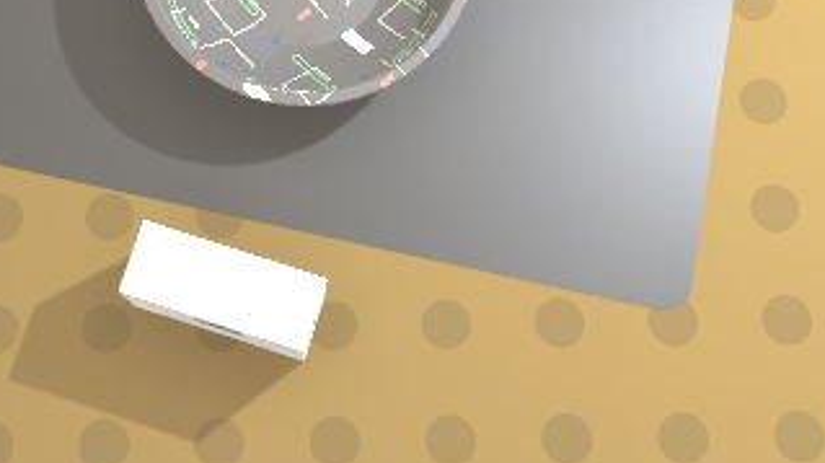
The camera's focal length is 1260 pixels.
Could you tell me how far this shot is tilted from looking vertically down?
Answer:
approx. 11 degrees
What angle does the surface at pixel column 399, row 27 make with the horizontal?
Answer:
approx. 40 degrees
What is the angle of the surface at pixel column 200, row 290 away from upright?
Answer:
approx. 90 degrees
